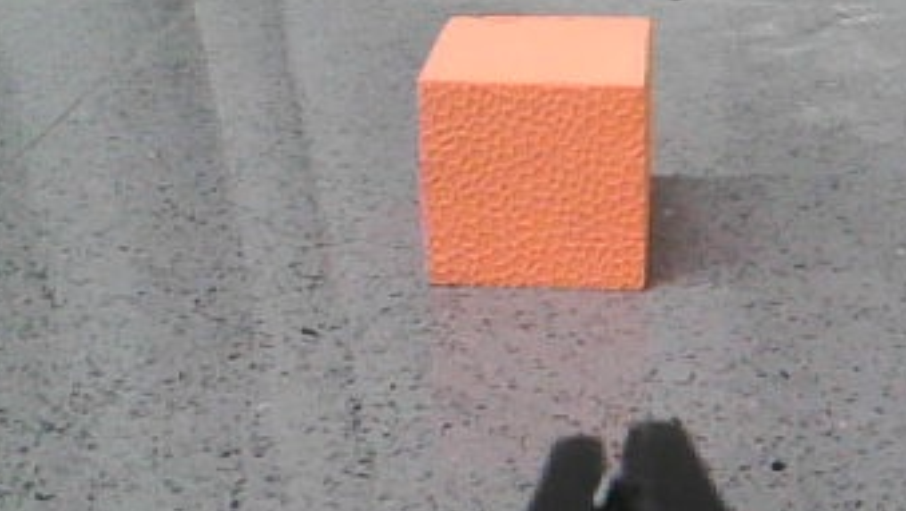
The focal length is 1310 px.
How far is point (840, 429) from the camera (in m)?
0.296
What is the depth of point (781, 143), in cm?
45.6
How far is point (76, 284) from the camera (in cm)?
35.9
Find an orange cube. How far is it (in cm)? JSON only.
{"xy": [535, 105], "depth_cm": 33.6}
